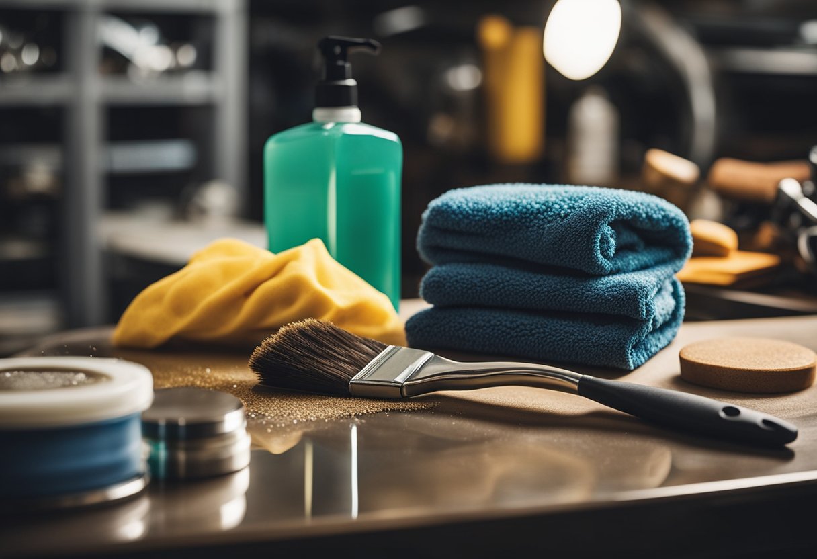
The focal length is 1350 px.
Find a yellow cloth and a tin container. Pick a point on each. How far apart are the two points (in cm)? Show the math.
Yellow cloth: pixel (254, 297), depth ≈ 71.4 cm
Tin container: pixel (195, 433), depth ≈ 53.9 cm
Gap in the image plane ≈ 5.2 cm
Depth gap = 71.4 - 53.9 = 17.5 cm
Straight-line distance = √(gap in the image plane² + depth gap²) = √(5.2² + 17.5²) = 18.3 cm
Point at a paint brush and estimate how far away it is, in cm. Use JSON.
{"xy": [433, 372], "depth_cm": 62.9}
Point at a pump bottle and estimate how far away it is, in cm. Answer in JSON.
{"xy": [337, 178], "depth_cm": 75.2}
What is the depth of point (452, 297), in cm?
71.9
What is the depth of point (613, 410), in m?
0.623
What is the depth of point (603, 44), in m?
0.921
